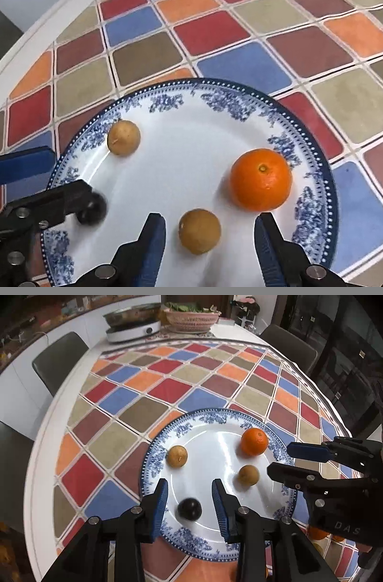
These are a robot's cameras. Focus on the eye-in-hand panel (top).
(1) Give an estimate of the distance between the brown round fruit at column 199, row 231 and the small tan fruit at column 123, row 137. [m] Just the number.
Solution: 0.093
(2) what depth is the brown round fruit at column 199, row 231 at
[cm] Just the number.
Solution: 15.6
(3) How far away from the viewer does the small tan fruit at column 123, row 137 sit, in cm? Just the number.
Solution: 20.0
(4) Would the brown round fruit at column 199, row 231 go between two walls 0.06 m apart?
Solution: Yes.
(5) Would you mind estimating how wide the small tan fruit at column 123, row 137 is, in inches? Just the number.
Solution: 1.0
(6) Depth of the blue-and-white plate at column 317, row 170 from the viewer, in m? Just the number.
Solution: 0.176
